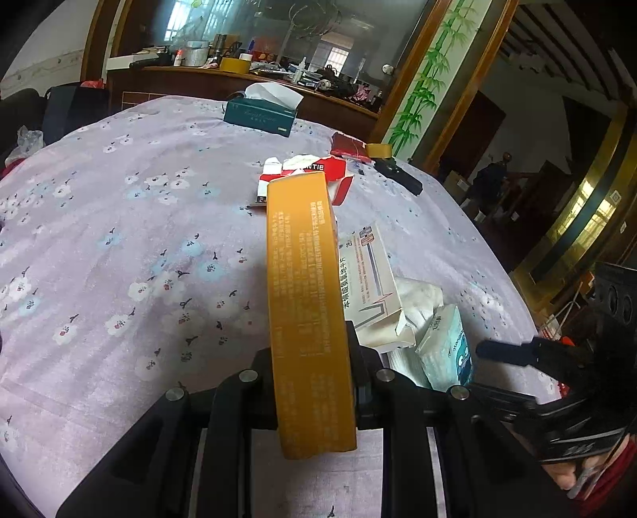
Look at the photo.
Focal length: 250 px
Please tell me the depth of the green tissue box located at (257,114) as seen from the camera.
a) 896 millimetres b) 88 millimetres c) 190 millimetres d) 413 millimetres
d) 413 millimetres
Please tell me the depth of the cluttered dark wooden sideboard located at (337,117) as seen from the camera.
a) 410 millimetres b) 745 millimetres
b) 745 millimetres
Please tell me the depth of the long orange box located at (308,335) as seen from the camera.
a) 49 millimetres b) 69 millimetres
b) 69 millimetres
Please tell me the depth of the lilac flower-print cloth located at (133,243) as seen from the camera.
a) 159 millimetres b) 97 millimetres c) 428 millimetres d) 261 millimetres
a) 159 millimetres
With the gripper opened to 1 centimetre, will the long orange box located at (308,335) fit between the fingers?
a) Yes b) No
b) No
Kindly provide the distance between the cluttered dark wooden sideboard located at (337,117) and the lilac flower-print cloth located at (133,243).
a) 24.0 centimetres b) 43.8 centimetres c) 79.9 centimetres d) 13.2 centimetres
c) 79.9 centimetres
